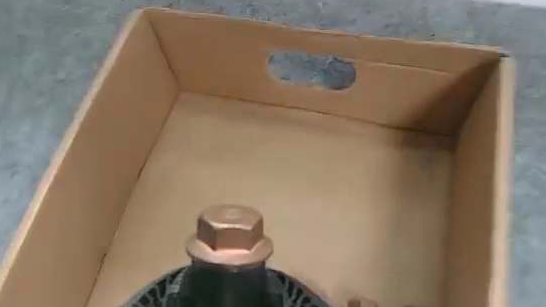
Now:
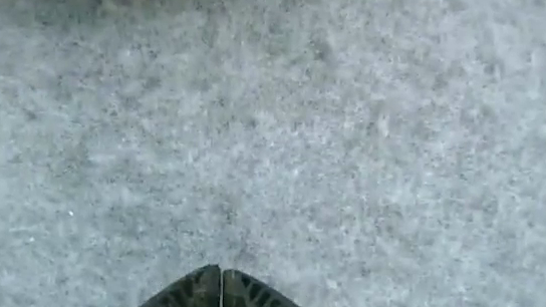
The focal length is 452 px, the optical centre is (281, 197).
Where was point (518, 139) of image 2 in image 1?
out of view
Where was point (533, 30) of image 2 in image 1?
out of view
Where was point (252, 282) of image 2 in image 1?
on the gripper
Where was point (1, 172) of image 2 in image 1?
out of view
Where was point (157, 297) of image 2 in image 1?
on the gripper
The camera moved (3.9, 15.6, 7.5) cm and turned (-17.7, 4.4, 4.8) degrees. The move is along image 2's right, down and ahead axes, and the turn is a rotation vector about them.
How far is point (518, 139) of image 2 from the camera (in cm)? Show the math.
Same point in image 1: out of view, so can't triangulate
Depth ≈ 14.0 cm
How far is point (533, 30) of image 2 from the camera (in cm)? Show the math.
Same point in image 1: out of view, so can't triangulate
Depth ≈ 14.5 cm
